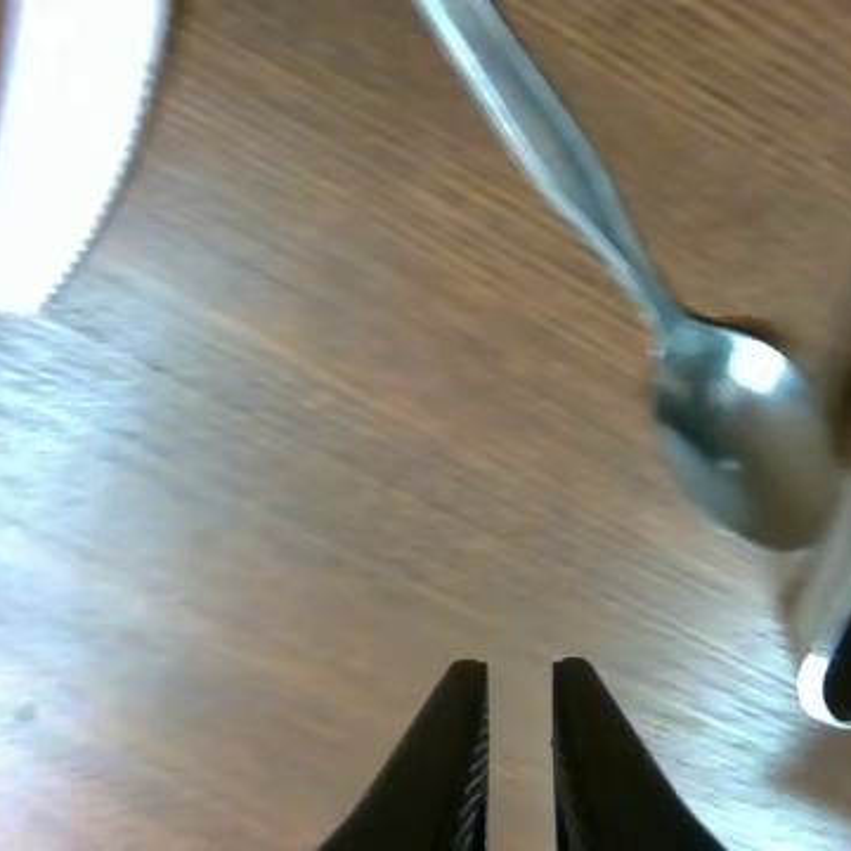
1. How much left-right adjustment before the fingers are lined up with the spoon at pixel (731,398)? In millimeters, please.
Maybe 38 millimeters to the right.
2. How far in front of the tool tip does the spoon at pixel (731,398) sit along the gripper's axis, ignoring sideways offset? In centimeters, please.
5.7 centimeters from the fingertips.
